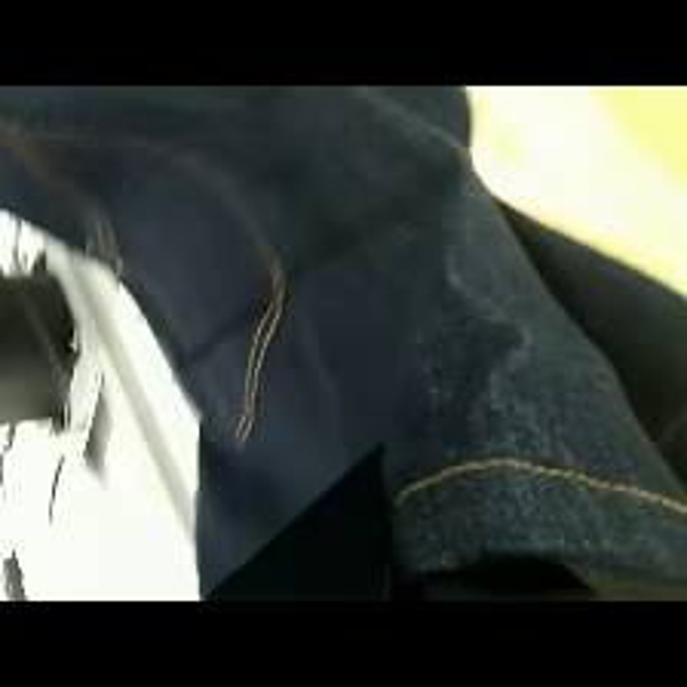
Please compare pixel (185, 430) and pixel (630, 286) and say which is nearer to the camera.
pixel (630, 286)
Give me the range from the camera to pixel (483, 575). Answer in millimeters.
102 mm
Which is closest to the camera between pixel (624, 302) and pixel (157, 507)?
pixel (624, 302)
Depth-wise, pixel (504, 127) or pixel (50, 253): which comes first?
pixel (504, 127)
